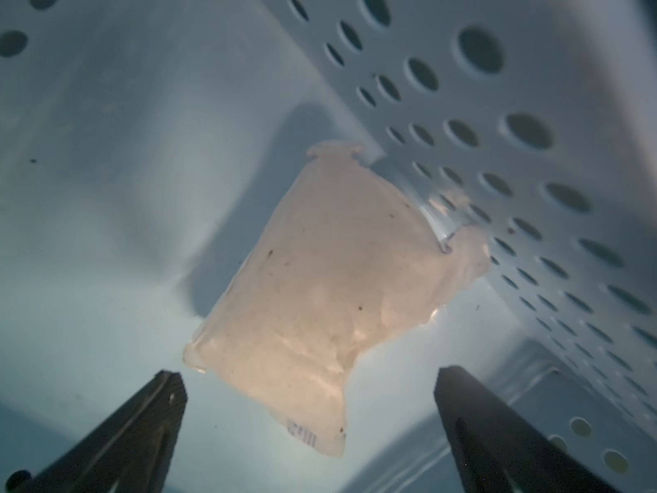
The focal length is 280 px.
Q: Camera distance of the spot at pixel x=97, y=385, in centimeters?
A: 12.4cm
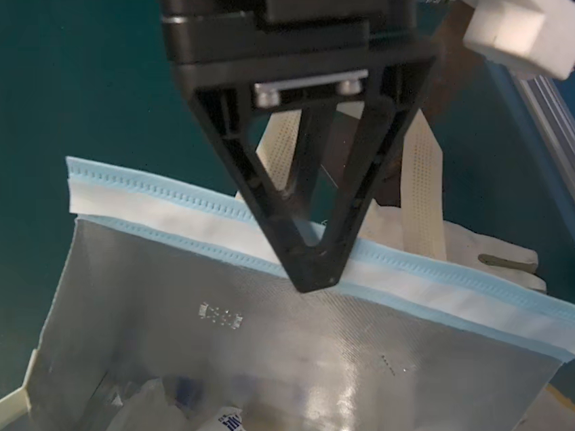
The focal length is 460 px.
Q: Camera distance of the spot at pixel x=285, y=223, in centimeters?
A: 16.3cm
